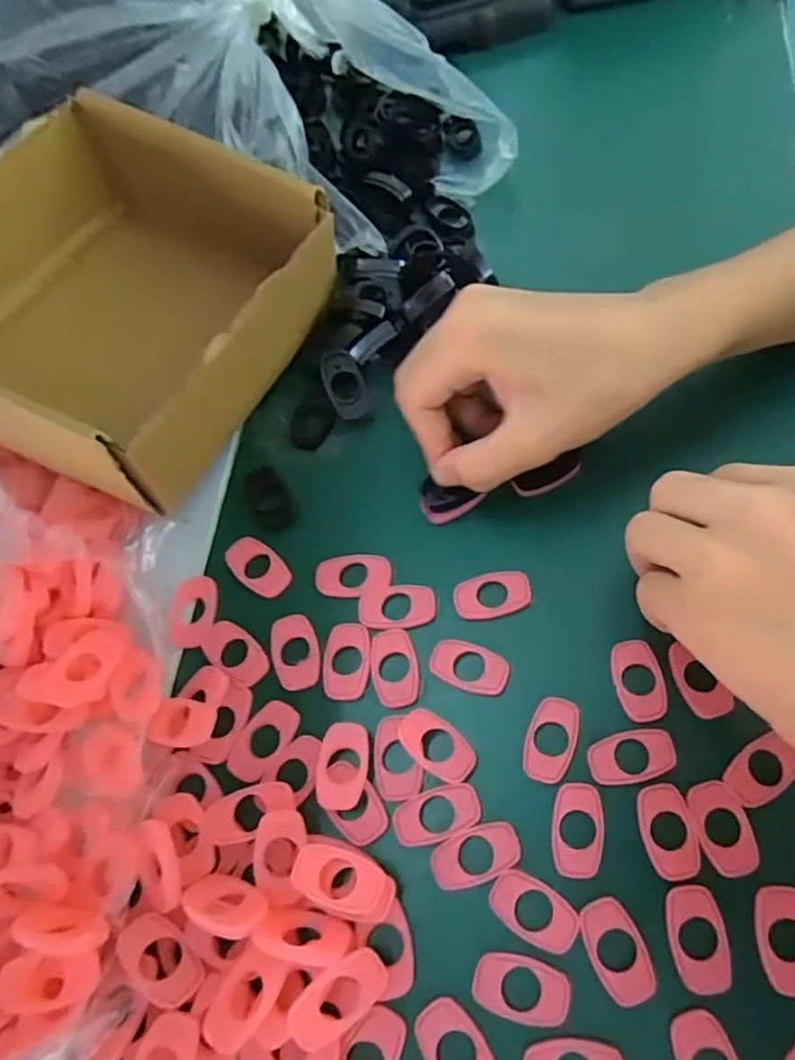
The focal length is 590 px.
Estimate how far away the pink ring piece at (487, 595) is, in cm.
25.2
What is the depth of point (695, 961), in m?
0.200
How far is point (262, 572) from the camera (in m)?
0.260
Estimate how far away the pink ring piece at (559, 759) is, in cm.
22.9
